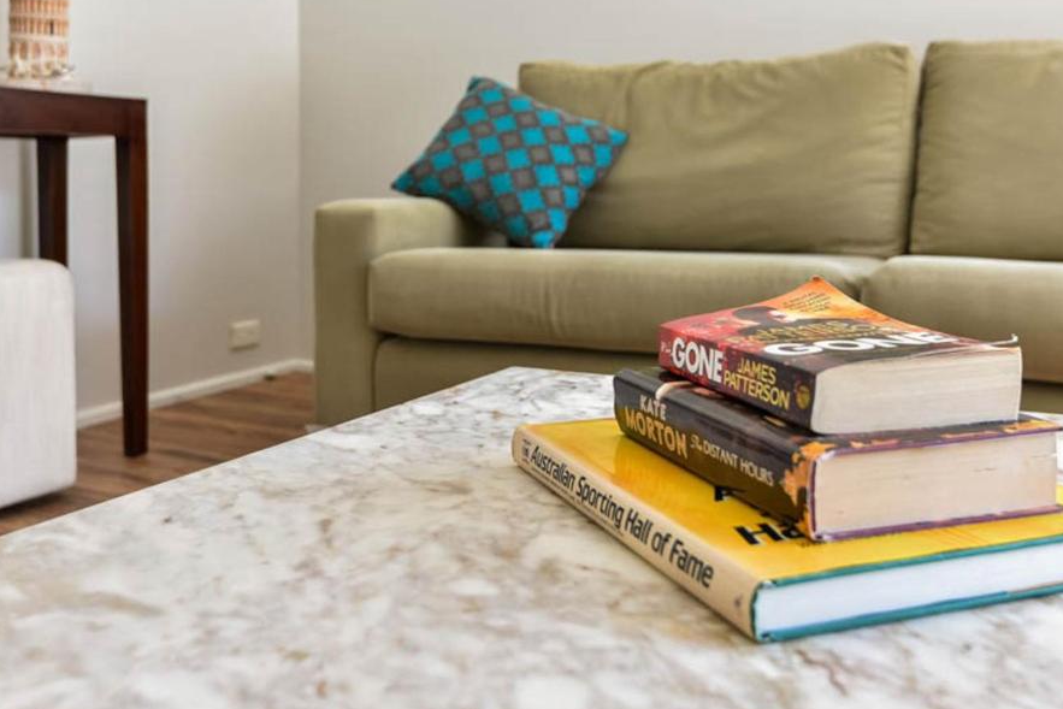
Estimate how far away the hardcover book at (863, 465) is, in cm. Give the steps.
Edges: (617, 426), (1058, 480)
True size ≈ 25.1 cm
Size in pixels = √((1058 - 617)² + (480 - 426)²) = 444 px
Focal length ≈ 1090 px
Depth = focal length · true size / size in pixels = 1090 · 25.1 / 444 = 61.6 cm
